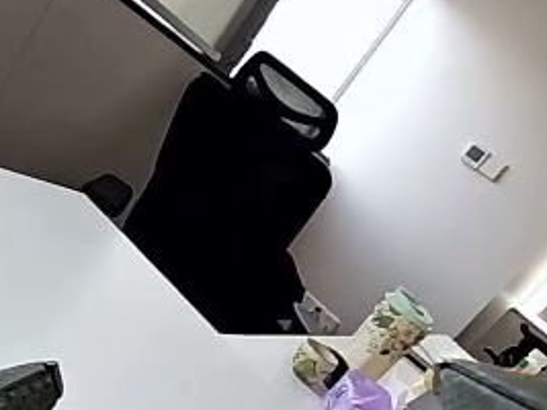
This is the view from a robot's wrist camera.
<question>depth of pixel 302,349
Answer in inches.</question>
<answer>Approximately 30.2 in.</answer>
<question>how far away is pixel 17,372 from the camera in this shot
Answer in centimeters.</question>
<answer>Approximately 8.7 cm.</answer>
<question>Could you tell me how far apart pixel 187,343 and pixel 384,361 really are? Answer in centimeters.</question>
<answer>Approximately 37.2 cm.</answer>
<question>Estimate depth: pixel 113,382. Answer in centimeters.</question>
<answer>Approximately 46.2 cm.</answer>
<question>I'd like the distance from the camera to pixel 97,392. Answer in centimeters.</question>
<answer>Approximately 43.5 cm.</answer>
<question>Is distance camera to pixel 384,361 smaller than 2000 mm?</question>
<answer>Yep.</answer>
